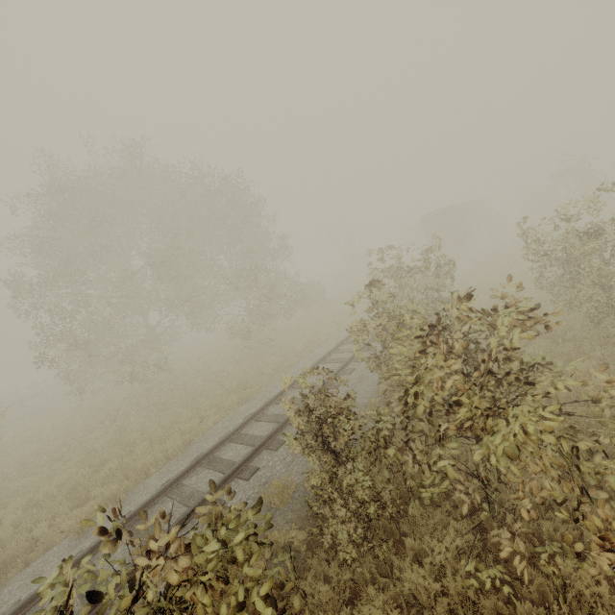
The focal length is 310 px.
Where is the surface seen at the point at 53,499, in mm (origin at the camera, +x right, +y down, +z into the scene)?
(-8343, 6293, 10094)

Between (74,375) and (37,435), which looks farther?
(74,375)

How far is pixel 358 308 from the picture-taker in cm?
2228

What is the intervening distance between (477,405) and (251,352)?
1787cm

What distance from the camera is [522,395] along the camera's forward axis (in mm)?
3887

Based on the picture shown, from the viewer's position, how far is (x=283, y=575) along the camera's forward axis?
3312 mm

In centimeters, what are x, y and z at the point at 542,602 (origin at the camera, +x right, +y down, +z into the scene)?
(301, 378, 394)

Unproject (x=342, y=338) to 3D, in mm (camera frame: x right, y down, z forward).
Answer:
(1804, 1606, 15812)

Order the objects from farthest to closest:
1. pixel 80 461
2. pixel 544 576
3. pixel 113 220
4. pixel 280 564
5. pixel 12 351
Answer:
pixel 12 351
pixel 113 220
pixel 80 461
pixel 280 564
pixel 544 576

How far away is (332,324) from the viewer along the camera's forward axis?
2052 centimetres

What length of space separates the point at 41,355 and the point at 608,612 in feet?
66.5

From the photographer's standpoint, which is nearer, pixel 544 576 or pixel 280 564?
pixel 544 576

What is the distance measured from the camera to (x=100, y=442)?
12945 mm

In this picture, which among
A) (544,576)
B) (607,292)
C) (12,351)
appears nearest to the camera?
(544,576)

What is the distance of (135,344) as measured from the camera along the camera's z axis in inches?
752

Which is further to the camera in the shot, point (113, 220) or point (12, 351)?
point (12, 351)

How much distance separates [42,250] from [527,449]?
61.9 feet

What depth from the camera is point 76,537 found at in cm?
737

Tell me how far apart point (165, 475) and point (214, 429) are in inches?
85.4

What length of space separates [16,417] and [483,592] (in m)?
31.9

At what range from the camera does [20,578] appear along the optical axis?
6633mm

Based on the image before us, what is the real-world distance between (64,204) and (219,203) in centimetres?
832

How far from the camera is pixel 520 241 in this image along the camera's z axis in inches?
1144
